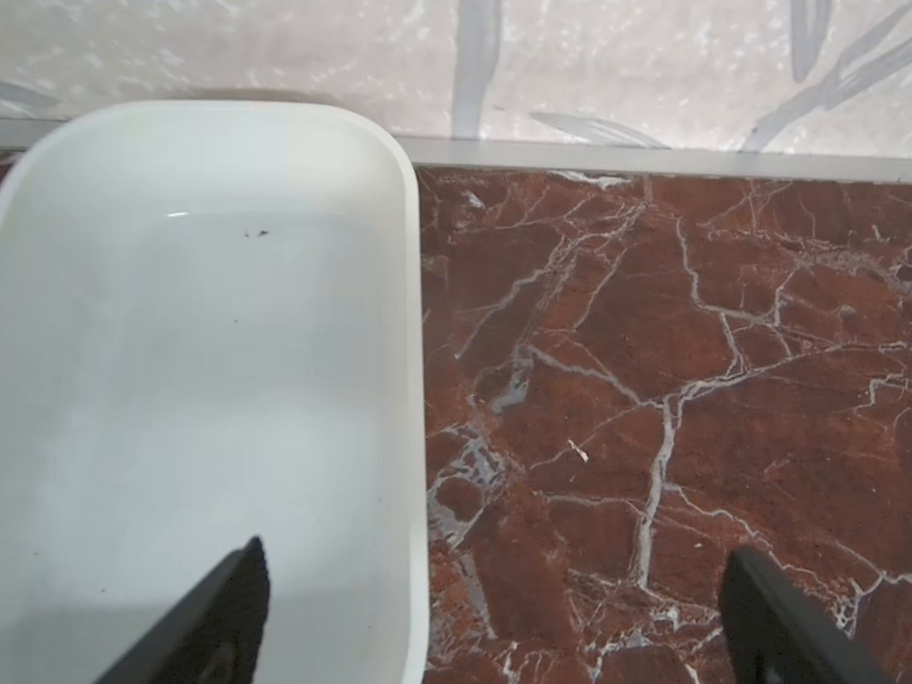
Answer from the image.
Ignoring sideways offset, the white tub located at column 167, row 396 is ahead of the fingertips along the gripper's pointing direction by 5.4 inches.
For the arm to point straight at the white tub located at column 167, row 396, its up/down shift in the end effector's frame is 3.1 inches down.
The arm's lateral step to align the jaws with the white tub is 5.8 inches left.
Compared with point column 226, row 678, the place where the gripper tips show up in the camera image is higher.
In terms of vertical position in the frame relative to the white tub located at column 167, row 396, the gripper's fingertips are further down.
